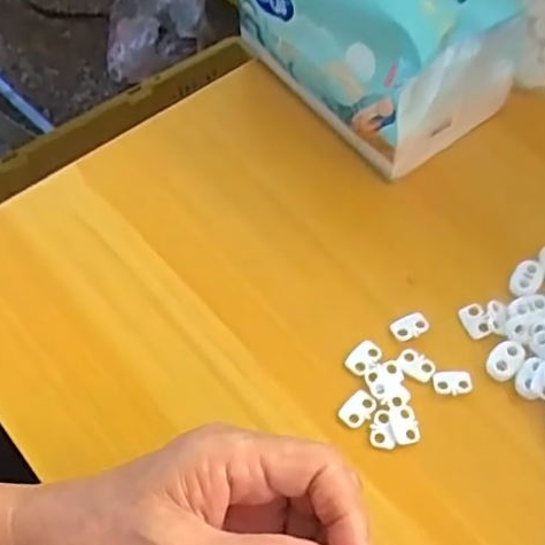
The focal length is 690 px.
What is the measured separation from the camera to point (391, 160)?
0.387 meters

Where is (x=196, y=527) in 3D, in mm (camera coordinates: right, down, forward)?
(-27, 90, 236)

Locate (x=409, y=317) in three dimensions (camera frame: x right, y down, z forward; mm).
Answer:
(70, 23, 351)

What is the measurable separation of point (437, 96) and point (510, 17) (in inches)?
2.14

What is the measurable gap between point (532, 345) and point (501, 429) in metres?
0.046

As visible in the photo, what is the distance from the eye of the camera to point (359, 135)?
39.2 cm

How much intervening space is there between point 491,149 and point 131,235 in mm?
212

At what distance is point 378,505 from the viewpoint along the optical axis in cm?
29.9

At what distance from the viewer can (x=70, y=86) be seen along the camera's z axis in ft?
3.877

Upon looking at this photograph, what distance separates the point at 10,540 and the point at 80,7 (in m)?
1.194

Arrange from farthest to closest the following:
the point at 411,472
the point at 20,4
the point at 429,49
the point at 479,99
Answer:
the point at 20,4 > the point at 479,99 > the point at 429,49 > the point at 411,472

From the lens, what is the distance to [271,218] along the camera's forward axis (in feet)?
1.286

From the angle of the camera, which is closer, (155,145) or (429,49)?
(429,49)

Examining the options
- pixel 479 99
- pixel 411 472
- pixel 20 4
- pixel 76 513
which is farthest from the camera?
pixel 20 4

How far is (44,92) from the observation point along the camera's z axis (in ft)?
3.907

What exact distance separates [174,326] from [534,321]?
181mm

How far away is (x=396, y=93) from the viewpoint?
36.0 cm

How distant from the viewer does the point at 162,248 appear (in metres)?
0.378

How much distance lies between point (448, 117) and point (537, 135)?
7.1 cm

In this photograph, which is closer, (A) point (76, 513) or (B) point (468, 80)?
(A) point (76, 513)

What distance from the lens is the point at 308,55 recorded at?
0.399 metres

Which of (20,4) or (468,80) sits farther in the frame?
(20,4)

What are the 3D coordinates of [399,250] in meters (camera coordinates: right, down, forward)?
(0.069, -0.011, 0.375)
